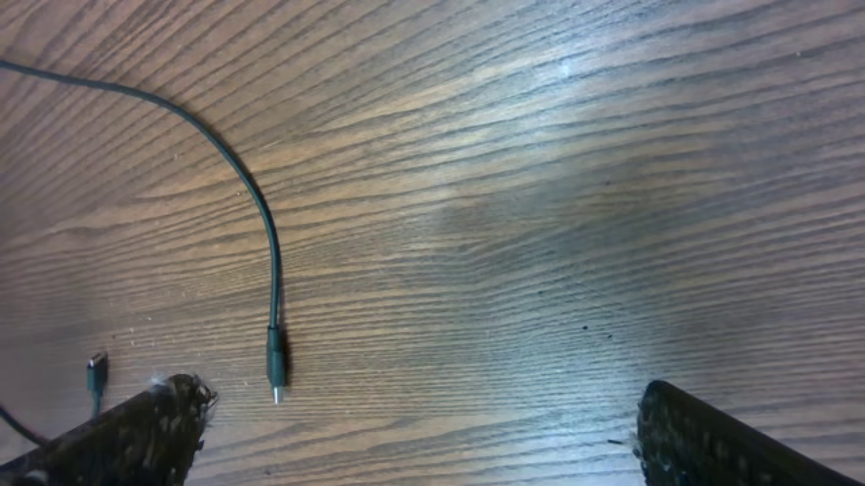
Q1. What is the Euclidean distance from the gripper fingertips to the metal-tipped plug located at (275, 338)?
A1. 185 mm

